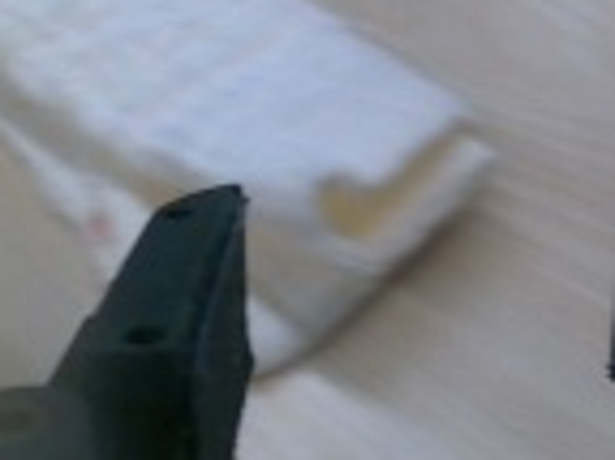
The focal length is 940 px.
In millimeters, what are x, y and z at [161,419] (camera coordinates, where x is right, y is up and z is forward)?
(-11, -15, 73)

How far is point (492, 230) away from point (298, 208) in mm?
42

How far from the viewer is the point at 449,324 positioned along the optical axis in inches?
7.22

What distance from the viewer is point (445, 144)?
0.196 metres

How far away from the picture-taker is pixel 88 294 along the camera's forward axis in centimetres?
21.0

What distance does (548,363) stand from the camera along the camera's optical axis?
6.80 inches

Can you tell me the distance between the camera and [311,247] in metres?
0.186

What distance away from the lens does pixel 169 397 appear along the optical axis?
0.073m

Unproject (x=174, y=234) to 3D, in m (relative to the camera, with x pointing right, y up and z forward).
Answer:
(-0.013, 0.000, 0.092)

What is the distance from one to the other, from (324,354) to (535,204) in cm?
5.6

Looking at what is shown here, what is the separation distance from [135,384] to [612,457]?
0.111 m

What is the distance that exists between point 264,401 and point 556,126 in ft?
0.298

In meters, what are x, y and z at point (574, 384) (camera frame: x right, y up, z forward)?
(0.049, -0.028, 0.169)

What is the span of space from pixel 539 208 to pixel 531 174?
0.010 meters

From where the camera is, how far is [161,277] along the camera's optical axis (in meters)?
0.084

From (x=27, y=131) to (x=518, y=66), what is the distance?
0.129 m

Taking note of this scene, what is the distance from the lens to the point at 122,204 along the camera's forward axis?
225 millimetres

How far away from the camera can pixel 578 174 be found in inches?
7.88
